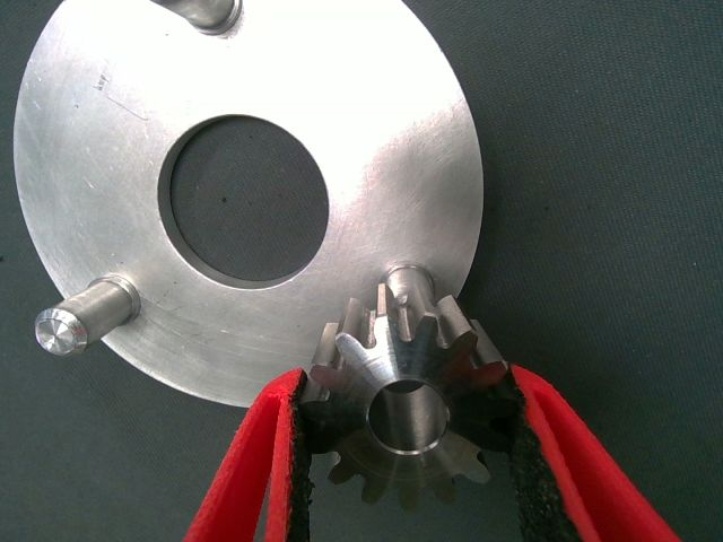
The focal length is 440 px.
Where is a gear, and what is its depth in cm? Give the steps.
Position in the image: (404, 398)
Edge pixels: (343, 315), (456, 475)
Span in pixels = sqrt((456 - 343)^2 + (475 - 315)^2) = 196 px
Actual span: about 3.9 cm
Distance = focal length * actual span / span in pixels = 440 * 3.9 / 196 = 8.8 cm
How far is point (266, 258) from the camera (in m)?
0.133
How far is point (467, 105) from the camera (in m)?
0.110
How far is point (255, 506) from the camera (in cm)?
7.4
